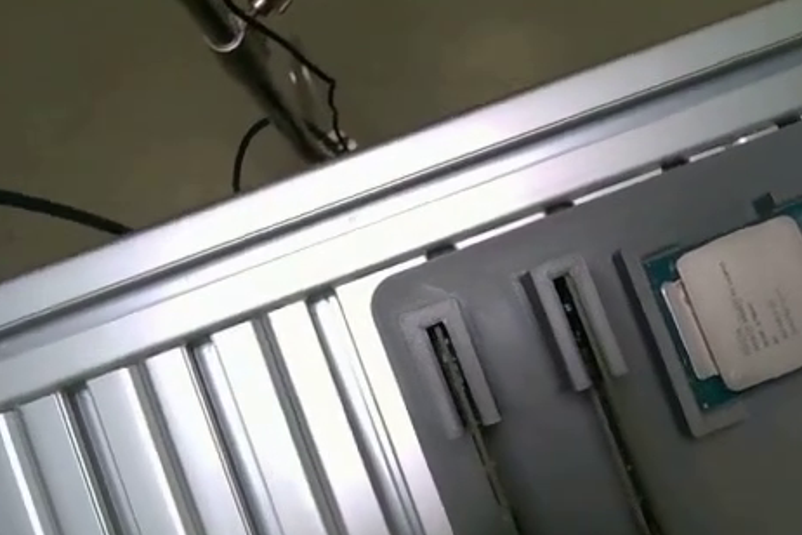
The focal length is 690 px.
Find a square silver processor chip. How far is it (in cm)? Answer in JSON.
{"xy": [762, 303], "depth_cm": 19.1}
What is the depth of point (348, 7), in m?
1.098
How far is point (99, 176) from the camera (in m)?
1.067
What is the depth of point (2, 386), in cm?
20.8
